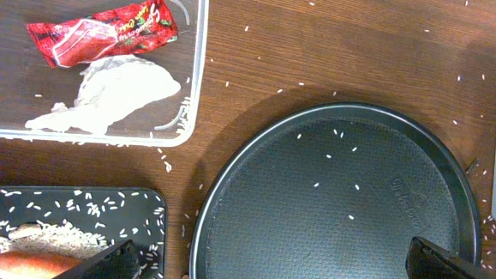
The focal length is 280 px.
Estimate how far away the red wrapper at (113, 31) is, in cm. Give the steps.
Physical span ≈ 13.0 cm
Edges: (37, 47), (174, 20)
Span in pixels = √((174 - 37)² + (47 - 20)²) = 140 px
Depth = focal length · physical span / span in pixels = 280 · 13.0 / 140 = 26.0 cm
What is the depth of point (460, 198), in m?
0.365
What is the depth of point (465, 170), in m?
0.381
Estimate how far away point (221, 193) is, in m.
0.299
